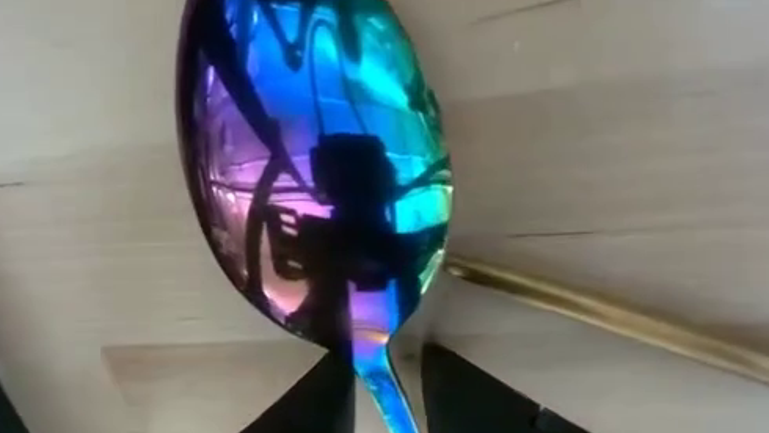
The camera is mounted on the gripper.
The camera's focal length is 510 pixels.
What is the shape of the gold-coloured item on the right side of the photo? Long, thin and rod-like
Test item: indicate whether the iridescent spoon @ [313, 162] is located left or right of the gripper. left
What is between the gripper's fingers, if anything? The handle of a rainbow-coloured spoon
Where does the iridescent spoon @ [313, 162] lie vertically with respect to the gripper's line of approach, according to the wrist camera (centimetres)? up by 4.4 cm
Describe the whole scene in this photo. A shiny spoon with a rainbow-coloured finish lies over a pale wooden surface, with dark reflections in its bowl. A slender gold-coloured rod or handle extends to the right, and two dark gripper fingers come in from the bottom edge.
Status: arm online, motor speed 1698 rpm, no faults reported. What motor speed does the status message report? The reported motor speed is 1698 rpm.
